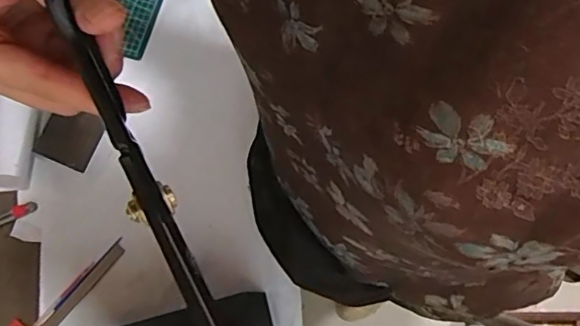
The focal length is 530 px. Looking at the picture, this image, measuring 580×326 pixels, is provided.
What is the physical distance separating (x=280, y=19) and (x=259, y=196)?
34.2cm

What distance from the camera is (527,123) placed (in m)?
0.186

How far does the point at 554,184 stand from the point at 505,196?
0.066 ft

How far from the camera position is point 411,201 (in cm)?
23.6

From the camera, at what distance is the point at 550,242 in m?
0.211

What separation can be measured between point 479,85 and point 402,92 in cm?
3.8

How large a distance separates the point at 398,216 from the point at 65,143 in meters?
0.630

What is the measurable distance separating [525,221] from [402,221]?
0.059 meters

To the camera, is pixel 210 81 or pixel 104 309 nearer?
pixel 104 309

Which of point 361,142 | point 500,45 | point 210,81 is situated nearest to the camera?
point 500,45

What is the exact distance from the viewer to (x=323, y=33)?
9.31 inches

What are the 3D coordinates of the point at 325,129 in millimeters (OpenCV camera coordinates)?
(19, -18, 282)

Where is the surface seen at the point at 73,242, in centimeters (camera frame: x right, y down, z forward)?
(-29.1, 10.8, 73.8)

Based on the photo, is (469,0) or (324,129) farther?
(324,129)

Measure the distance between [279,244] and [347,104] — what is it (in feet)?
1.115

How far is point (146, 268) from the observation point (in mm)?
719

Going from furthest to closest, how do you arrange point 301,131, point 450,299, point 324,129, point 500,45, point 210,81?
1. point 210,81
2. point 450,299
3. point 301,131
4. point 324,129
5. point 500,45

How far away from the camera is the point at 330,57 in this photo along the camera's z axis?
0.800 feet

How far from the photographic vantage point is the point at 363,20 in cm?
21.7

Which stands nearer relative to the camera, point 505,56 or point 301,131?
point 505,56

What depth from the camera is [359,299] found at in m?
0.550

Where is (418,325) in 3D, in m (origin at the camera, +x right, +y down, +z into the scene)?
(0.328, 0.415, 1.321)

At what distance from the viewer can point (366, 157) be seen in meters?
0.253
